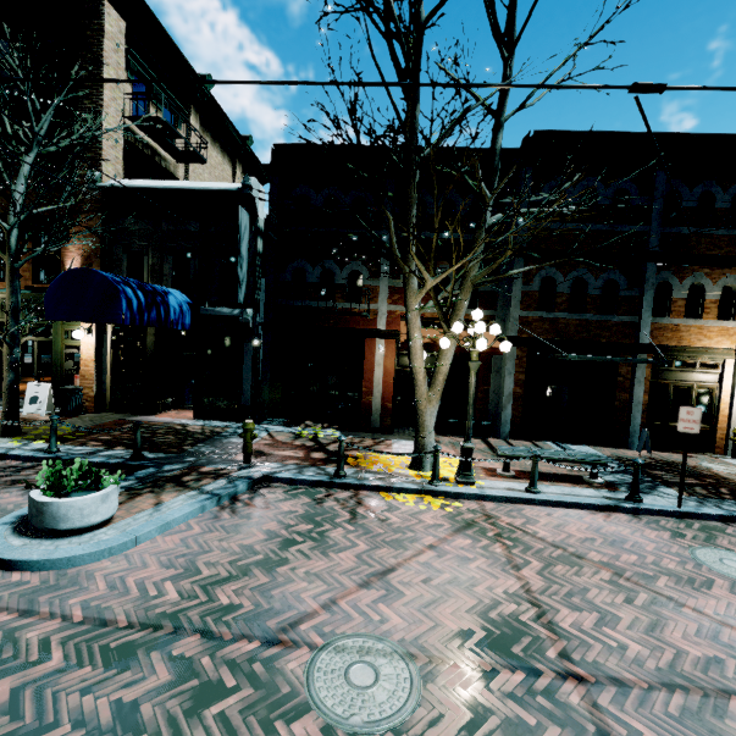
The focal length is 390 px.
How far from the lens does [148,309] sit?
9.92 meters

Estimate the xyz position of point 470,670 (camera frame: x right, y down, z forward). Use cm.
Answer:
(95, 282, 363)

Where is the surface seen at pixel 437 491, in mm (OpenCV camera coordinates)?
(1394, 2484, 7846)

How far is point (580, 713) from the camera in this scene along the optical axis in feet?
10.7

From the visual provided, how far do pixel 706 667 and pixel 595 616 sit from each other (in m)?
0.97

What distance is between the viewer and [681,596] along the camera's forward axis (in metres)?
5.02

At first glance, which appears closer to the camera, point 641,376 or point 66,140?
point 66,140

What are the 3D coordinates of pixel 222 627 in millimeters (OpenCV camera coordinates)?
(-1484, 2657, 3959)

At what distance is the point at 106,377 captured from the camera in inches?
519

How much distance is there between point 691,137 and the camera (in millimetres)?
11814

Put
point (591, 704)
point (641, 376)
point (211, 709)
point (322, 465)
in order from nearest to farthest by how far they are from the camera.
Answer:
point (211, 709), point (591, 704), point (322, 465), point (641, 376)

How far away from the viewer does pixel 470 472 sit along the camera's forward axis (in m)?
8.25

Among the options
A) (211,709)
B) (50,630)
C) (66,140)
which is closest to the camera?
(211,709)

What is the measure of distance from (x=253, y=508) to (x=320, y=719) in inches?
161

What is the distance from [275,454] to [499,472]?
542 cm

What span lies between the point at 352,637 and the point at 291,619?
0.70 metres

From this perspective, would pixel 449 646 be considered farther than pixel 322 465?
No

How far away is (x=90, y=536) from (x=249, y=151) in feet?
76.0

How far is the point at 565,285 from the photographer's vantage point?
41.5 feet

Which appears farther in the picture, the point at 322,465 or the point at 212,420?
the point at 212,420

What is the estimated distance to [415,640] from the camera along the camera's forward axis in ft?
13.0

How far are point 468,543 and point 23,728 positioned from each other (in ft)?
17.0

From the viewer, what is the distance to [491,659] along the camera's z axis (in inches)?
149
